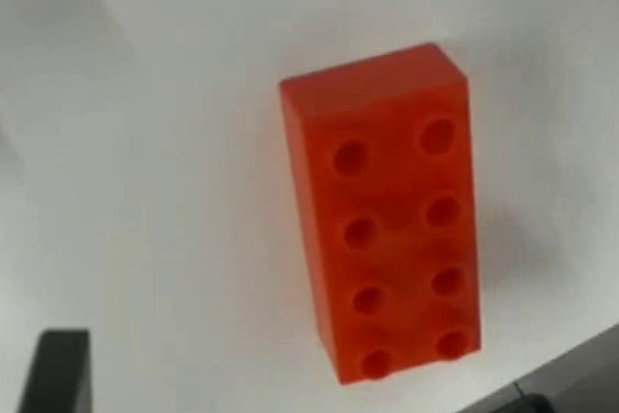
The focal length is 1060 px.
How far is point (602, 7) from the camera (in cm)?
21.1
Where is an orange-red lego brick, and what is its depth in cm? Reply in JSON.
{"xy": [378, 110], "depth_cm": 19.2}
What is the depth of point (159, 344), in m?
0.242
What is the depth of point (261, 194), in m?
0.224
